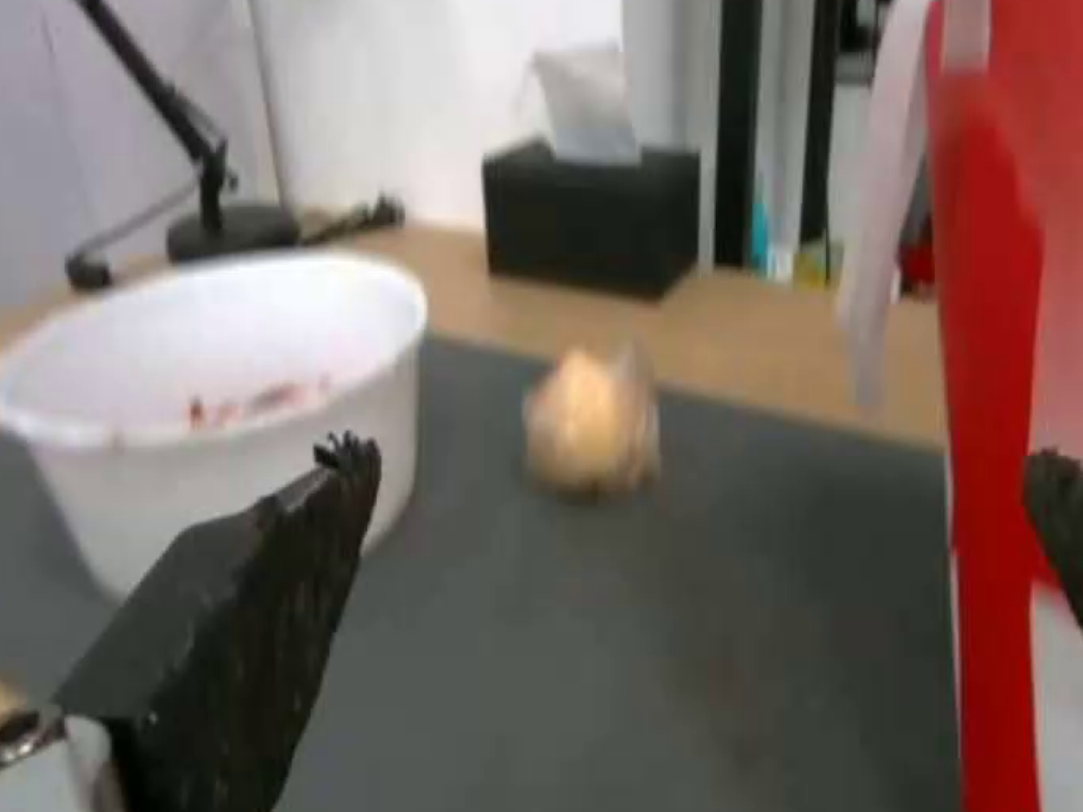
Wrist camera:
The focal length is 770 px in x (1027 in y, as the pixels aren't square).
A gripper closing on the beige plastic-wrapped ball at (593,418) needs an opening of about 83 millimeters.
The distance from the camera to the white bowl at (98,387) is 473 millimeters.
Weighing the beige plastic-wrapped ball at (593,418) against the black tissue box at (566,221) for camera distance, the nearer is the beige plastic-wrapped ball.
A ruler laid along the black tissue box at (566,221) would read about 223 millimeters.
